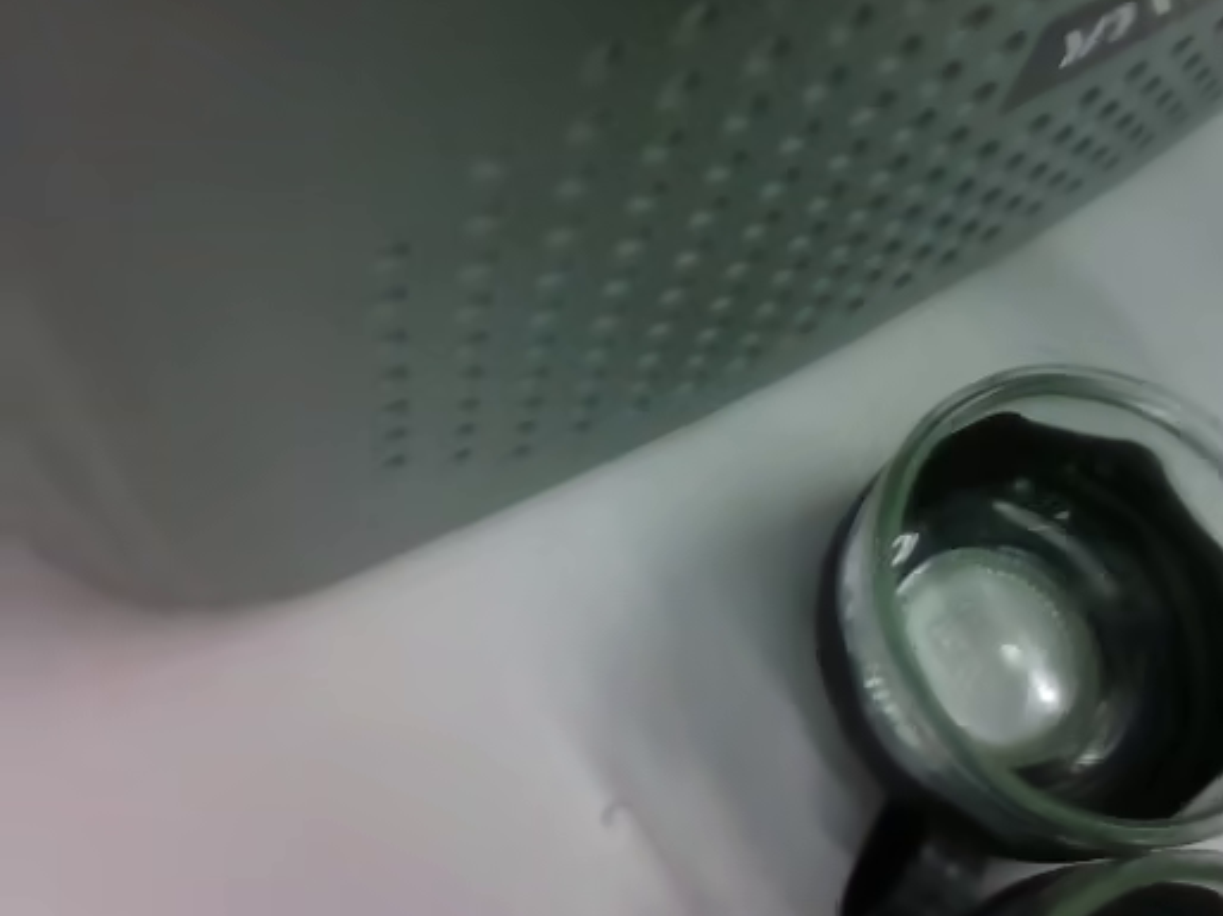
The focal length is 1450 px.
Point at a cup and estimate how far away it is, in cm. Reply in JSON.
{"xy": [1074, 622], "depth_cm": 26.8}
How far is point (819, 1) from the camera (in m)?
0.140
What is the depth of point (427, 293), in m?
0.153
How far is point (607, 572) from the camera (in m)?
0.254
